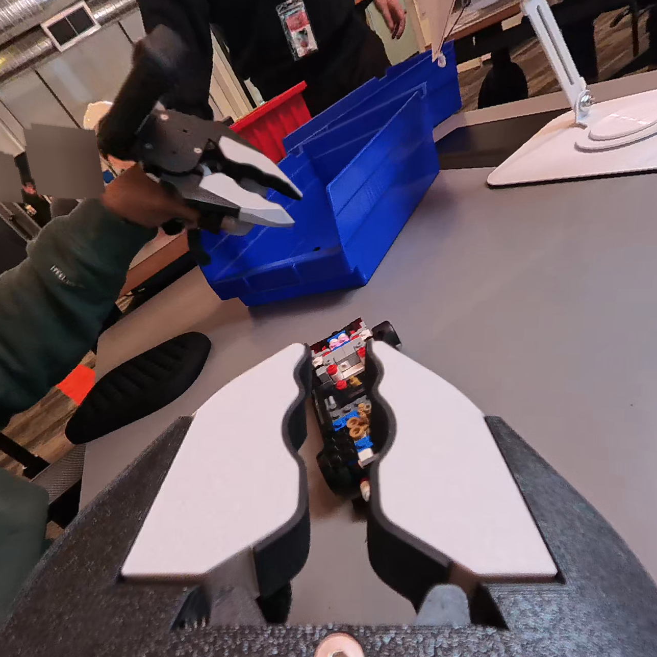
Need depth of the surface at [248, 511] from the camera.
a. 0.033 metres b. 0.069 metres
b
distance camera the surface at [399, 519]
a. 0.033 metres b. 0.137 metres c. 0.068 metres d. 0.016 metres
c
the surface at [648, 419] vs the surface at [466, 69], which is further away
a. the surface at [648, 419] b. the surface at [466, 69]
b
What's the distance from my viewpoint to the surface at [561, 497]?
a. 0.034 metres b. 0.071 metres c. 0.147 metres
b
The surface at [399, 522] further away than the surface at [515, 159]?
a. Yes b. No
b
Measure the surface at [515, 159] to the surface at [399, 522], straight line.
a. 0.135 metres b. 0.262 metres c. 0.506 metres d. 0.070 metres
c
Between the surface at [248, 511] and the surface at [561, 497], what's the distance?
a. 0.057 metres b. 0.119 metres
a
